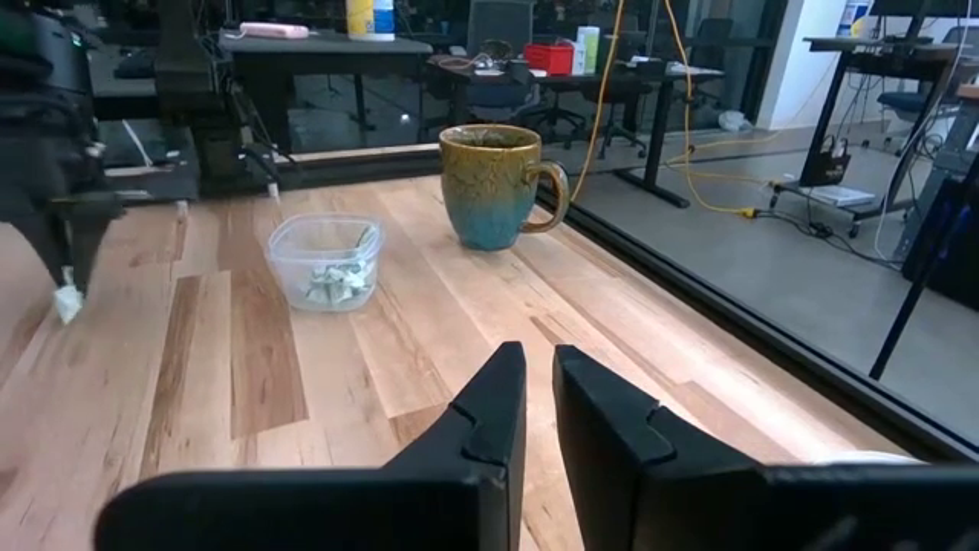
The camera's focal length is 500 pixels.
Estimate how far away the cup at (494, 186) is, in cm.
49.2
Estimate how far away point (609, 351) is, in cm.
38.5
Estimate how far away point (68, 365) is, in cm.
34.2
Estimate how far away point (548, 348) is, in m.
0.386
